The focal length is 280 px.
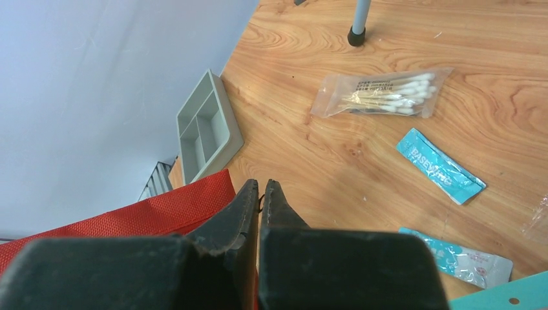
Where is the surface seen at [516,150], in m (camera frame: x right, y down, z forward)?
(0.175, -0.002, 0.196)

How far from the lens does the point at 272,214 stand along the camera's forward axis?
0.313 ft

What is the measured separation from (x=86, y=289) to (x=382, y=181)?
26.5 centimetres

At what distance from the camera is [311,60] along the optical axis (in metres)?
0.398

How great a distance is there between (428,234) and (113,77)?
0.631m

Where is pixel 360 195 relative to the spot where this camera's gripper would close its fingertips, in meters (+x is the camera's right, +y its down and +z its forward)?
(0.095, 0.024, 0.126)

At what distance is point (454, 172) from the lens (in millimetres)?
217

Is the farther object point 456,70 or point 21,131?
point 21,131

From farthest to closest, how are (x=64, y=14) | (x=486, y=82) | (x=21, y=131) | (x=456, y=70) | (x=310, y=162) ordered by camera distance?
(x=21, y=131) > (x=64, y=14) > (x=310, y=162) > (x=456, y=70) > (x=486, y=82)

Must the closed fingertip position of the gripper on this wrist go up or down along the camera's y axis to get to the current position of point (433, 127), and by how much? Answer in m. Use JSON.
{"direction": "up", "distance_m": 0.041}

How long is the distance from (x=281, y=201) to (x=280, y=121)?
0.999 ft

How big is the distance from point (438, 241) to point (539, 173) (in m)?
0.079

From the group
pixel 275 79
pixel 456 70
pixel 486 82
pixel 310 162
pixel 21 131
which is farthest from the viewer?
pixel 21 131

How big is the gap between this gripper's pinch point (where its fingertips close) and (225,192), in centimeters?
2.3

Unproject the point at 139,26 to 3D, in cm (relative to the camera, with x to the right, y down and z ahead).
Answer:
(-27.0, -26.2, 56.5)

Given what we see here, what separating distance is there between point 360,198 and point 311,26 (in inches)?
11.11

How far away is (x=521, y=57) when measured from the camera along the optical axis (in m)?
0.211

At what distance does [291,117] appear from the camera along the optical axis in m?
0.391

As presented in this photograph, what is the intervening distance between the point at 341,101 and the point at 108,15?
50.3 centimetres

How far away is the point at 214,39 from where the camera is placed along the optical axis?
0.643 meters

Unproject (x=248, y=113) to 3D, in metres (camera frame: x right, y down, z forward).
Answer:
(-0.039, -0.068, 0.478)

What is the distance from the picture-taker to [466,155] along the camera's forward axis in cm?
21.8

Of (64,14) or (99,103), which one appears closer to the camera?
(64,14)

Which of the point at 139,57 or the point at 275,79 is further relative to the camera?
the point at 139,57

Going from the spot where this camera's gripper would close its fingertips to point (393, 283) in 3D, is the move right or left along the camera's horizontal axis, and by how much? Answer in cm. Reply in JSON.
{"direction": "right", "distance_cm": 2.0}

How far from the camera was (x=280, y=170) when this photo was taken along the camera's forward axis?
0.376 meters

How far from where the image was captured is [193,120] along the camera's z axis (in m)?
0.560
